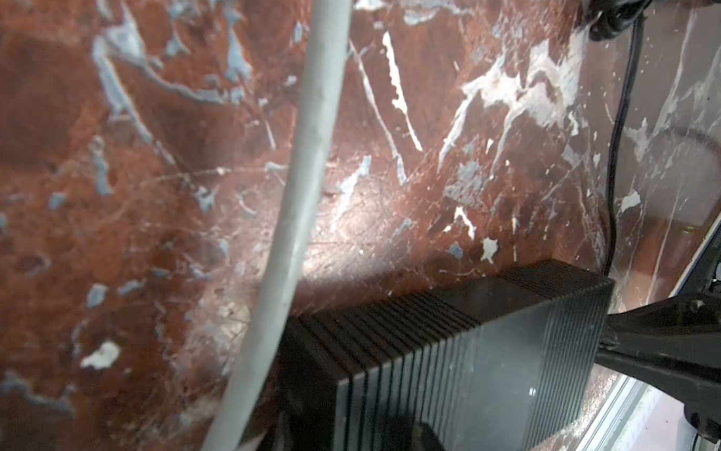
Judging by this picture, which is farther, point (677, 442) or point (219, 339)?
point (677, 442)

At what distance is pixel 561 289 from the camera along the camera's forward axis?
13.6cm

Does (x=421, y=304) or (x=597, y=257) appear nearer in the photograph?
(x=421, y=304)

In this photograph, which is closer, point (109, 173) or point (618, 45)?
point (109, 173)

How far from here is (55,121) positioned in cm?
6.0

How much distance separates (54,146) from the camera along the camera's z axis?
60mm

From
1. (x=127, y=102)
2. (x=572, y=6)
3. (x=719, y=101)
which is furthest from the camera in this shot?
(x=719, y=101)

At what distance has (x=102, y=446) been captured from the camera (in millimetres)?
74

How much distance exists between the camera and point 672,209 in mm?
264

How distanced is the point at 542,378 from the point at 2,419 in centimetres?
15.2

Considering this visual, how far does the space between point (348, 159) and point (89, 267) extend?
0.202ft

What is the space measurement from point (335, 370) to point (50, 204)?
63mm

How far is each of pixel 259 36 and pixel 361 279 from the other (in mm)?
65

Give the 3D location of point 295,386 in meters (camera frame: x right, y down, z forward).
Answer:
(-0.017, 0.039, 0.089)

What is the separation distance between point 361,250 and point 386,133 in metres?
0.032

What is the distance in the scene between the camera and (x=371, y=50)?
0.093 meters

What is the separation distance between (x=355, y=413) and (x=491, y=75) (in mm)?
105

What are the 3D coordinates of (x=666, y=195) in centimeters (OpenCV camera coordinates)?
(20.8, -1.9, 24.9)

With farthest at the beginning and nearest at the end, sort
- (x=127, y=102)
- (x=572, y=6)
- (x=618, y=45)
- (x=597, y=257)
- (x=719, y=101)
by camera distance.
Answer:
(x=719, y=101)
(x=597, y=257)
(x=618, y=45)
(x=572, y=6)
(x=127, y=102)

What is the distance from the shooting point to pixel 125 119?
6.5 cm

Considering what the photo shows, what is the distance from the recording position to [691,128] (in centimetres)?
24.7

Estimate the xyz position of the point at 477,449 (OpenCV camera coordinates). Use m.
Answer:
(0.039, 0.069, 0.115)

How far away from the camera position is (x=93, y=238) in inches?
2.60
